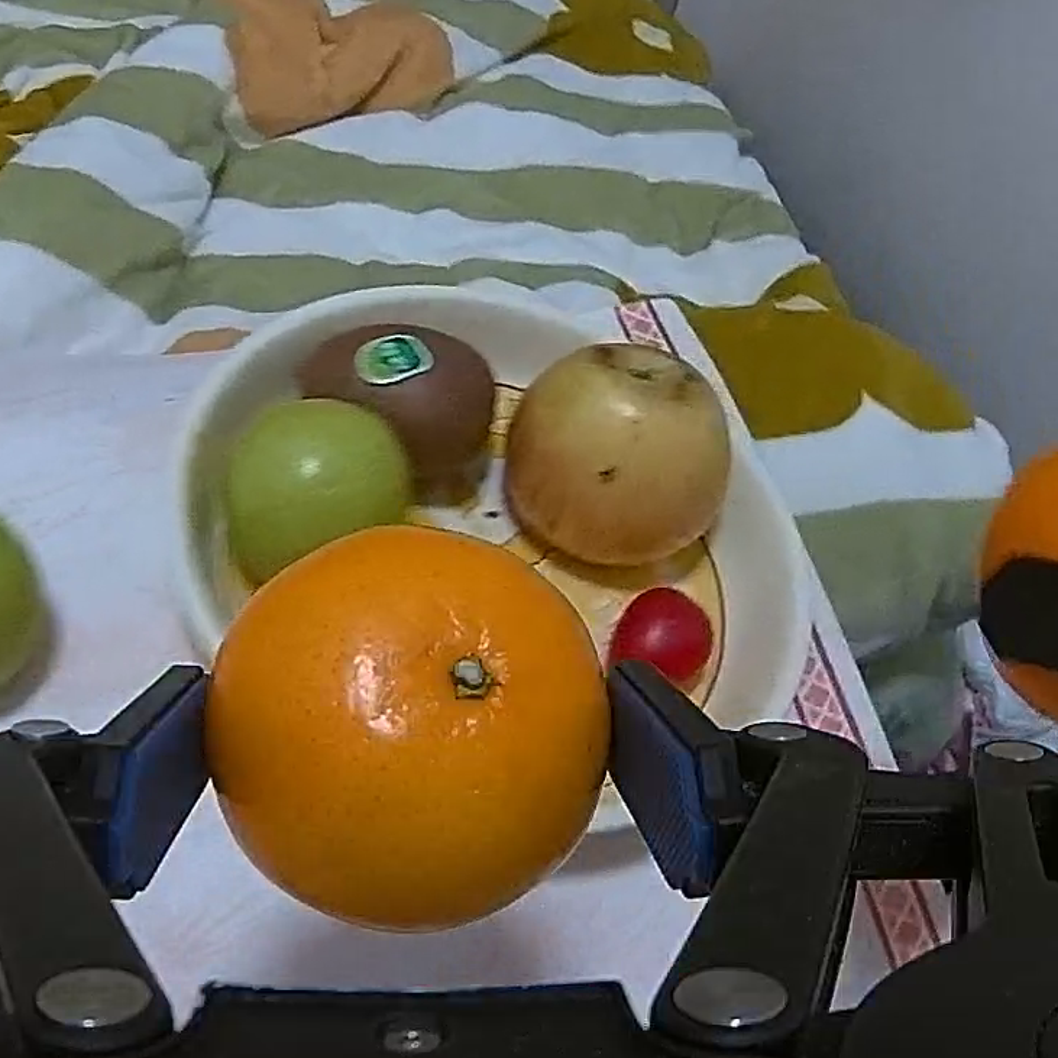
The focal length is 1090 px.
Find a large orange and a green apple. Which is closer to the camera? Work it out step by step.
Large orange: at (408, 696), depth ≈ 12.8 cm
Green apple: at (311, 468), depth ≈ 29.5 cm
Comparison: 12.8 < 29.5
Closer: large orange
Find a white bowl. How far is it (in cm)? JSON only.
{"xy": [754, 566], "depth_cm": 34.6}
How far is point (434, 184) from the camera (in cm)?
82.1
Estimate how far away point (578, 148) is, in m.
0.88
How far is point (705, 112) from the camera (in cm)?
95.6
